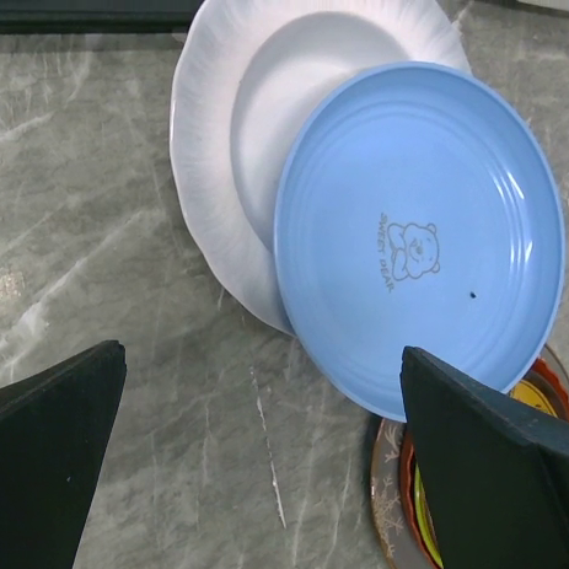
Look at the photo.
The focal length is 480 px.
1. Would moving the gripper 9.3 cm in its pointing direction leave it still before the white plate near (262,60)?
yes
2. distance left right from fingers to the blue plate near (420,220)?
right by 8.8 cm
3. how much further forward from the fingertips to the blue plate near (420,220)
13.9 cm
